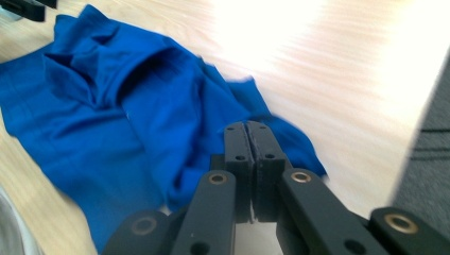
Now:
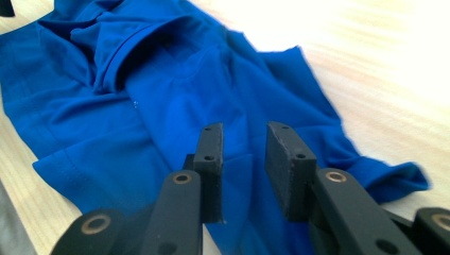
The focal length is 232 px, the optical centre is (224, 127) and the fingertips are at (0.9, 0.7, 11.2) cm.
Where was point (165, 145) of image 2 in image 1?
[154, 151]
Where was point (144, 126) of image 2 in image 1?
[137, 137]
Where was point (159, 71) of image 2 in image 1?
[150, 90]
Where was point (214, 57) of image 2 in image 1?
[193, 79]
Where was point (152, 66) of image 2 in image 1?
[144, 86]
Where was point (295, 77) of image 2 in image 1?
[251, 100]
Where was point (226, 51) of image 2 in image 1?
[200, 75]
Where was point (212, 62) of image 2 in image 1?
[191, 83]
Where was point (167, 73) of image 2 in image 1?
[156, 91]
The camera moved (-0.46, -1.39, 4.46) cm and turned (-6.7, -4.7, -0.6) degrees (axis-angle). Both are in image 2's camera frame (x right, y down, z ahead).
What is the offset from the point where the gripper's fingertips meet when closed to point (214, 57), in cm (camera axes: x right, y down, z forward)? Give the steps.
In image 1: (193, 79)
Lens distortion: small
Corrected for the turn = (193, 79) rotated by (6.7, 4.7, 0.6) degrees = (212, 50)
Shift in y = 50 - 57 = -7 px, too small to triangulate
Depth by eye ≈ 16.5 cm
Right of the camera = (x - centre x) * depth / focal length = (214 - 224) * 16.5 / 232 = -0.7 cm
Down from the camera = (y - centre y) * depth / focal length = (57 - 127) * 16.5 / 232 = -5.0 cm
Offset = (right, down, depth) - fingertips = (-0.7, -5.0, 16.5) - (0.9, 0.7, 11.2) = (-1.6, -5.7, 5.3) cm
Between the fingers? no
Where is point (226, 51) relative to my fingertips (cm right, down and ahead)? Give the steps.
In image 1: (200, 75)
Lens distortion: small
Corrected for the turn = (200, 75) rotated by (6.7, 4.7, 0.6) degrees = (219, 46)
Shift in x = 219 - 226 = -7 px, too small to triangulate
Depth by eye ≈ 16.9 cm
Right of the camera = (x - centre x) * depth / focal length = (226 - 224) * 16.9 / 232 = 0.1 cm
Down from the camera = (y - centre y) * depth / focal length = (51 - 127) * 16.9 / 232 = -5.5 cm
Offset = (right, down, depth) - fingertips = (0.1, -5.5, 16.9) - (0.9, 0.7, 11.2) = (-0.8, -6.2, 5.7) cm
Between the fingers? no
